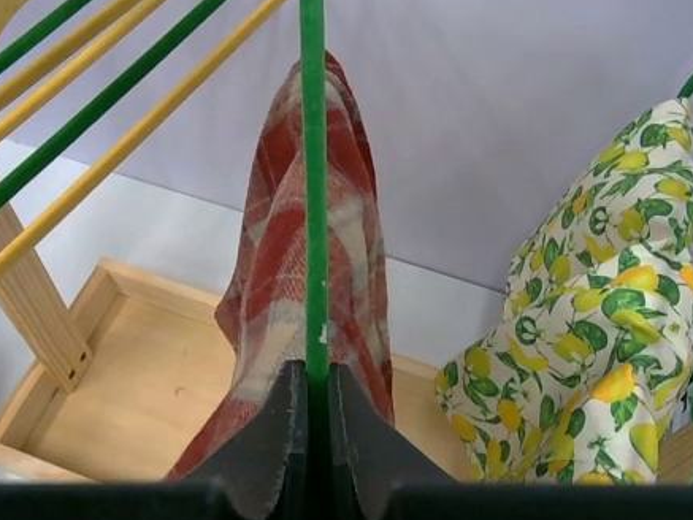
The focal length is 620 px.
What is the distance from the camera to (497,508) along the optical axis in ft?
0.109

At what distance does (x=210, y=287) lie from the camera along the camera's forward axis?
2.397ft

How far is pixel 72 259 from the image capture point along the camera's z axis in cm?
73.9

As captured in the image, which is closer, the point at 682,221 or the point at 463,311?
the point at 682,221

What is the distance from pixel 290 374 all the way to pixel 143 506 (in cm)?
9.9

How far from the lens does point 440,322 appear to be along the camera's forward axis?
28.53 inches

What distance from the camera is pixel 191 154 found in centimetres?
73.6

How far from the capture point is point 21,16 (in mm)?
635

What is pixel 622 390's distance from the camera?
0.292 meters

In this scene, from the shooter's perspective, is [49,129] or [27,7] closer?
[27,7]

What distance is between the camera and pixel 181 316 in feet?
2.291

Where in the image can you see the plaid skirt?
(352, 248)

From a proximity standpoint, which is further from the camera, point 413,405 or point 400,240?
point 400,240

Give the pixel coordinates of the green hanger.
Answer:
(316,116)

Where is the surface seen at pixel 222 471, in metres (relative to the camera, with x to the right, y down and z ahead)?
(-0.017, 0.028, 0.081)

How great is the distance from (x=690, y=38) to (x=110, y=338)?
604 mm

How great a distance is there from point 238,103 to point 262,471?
599 mm

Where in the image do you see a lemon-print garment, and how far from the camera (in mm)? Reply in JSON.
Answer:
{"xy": [590, 354], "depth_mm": 327}

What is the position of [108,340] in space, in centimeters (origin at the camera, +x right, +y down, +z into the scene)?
(-26.4, 8.9, 67.6)

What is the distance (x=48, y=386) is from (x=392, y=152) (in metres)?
0.422
